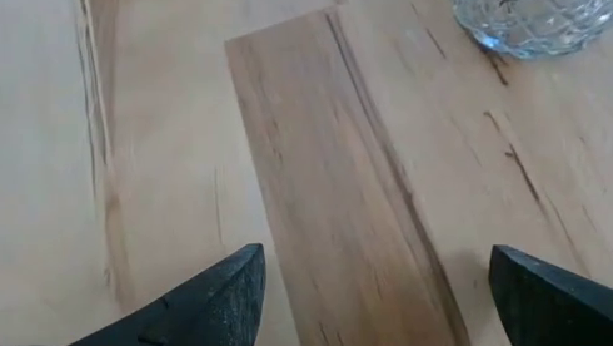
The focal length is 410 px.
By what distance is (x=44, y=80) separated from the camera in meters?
0.15

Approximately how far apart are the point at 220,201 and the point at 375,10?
0.08 meters

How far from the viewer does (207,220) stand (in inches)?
5.01

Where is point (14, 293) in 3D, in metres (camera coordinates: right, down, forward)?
(-0.091, 0.038, 0.133)

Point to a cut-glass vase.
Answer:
(547,3)

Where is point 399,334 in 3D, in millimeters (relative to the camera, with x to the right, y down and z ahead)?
(26, 44, 108)

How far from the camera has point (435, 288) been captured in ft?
0.36

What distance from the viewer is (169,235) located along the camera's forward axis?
12.8 cm

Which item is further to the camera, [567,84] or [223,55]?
[223,55]

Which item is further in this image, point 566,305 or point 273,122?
point 273,122

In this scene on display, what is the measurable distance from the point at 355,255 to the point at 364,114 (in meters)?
0.04

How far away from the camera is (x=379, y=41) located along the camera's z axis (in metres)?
0.13

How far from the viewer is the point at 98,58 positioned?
0.495 feet

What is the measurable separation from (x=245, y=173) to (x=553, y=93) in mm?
97

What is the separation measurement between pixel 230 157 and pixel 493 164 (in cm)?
8.0

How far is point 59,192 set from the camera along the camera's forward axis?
0.457ft

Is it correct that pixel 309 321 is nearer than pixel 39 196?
Yes

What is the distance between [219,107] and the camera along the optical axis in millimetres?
137
